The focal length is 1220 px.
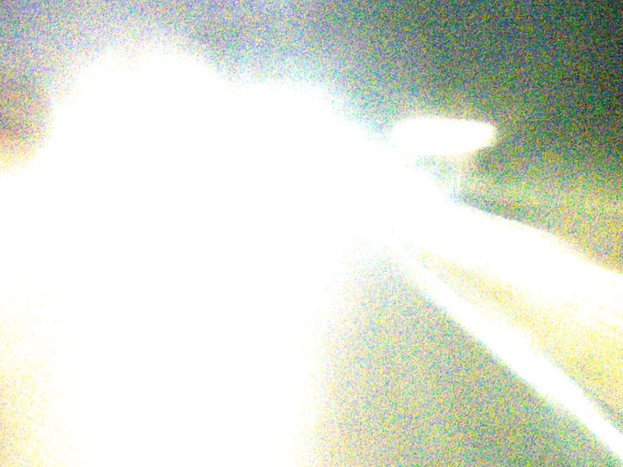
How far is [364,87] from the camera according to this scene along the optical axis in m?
33.3

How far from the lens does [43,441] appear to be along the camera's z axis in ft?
22.2

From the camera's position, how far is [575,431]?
23.7 feet

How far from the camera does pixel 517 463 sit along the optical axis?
21.1ft

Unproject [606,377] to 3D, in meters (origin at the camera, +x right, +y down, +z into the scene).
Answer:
(2.09, 0.97, 8.65)

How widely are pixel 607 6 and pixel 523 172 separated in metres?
4.29

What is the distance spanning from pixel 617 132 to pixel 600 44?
319 centimetres

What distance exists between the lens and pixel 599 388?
27.0ft

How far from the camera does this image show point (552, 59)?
107 feet

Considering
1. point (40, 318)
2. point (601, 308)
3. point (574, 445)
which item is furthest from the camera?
point (40, 318)

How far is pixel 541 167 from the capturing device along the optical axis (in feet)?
94.0

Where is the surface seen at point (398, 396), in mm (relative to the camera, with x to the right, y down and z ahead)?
(564, 1005, 7951)

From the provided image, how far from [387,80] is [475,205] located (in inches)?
183

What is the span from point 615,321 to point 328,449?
4098 mm

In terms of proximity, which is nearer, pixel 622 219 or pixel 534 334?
pixel 534 334

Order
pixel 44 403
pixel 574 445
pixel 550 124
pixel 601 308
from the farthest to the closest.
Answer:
pixel 550 124
pixel 601 308
pixel 44 403
pixel 574 445

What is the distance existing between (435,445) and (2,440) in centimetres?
235

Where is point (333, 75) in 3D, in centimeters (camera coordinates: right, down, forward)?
(60, -413, 3331)

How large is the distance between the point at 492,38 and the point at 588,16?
10.2 ft

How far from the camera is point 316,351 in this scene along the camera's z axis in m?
10.0

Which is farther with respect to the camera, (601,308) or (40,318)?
(40,318)

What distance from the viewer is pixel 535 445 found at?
670 centimetres

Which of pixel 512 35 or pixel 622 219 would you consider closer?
pixel 622 219
